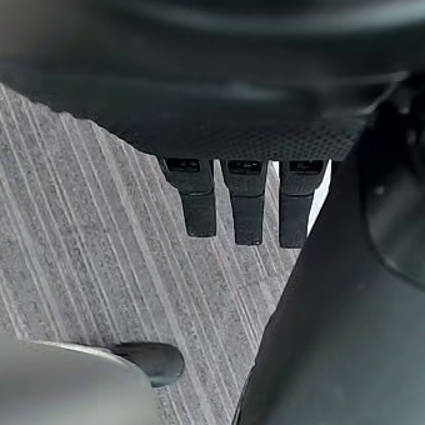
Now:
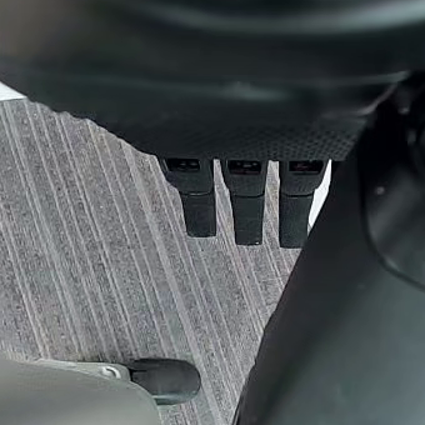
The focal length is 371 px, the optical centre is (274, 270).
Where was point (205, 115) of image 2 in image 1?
on the gripper
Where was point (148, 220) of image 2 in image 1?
[123, 203]
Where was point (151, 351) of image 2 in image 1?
[133, 335]
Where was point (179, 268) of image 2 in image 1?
[158, 250]
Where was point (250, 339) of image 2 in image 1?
[233, 320]
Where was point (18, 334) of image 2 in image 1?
out of view
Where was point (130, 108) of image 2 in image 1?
on the gripper
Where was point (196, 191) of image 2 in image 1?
on the gripper
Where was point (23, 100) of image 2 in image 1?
out of view
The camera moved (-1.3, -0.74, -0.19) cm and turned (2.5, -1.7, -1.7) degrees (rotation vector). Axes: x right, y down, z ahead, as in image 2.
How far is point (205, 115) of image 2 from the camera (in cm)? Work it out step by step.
Match in image 1: it moves with the camera, so can't triangulate
Estimated depth: about 6.4 cm
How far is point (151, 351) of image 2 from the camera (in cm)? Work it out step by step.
Match in image 1: (133, 335)
Lens distortion: small
Corrected for the turn = (133, 335) rotated by (-2.5, 1.7, 1.7) degrees = (142, 347)
Parallax in x = 142 - 151 = -9 px, too small to triangulate
Estimated depth: about 57.9 cm
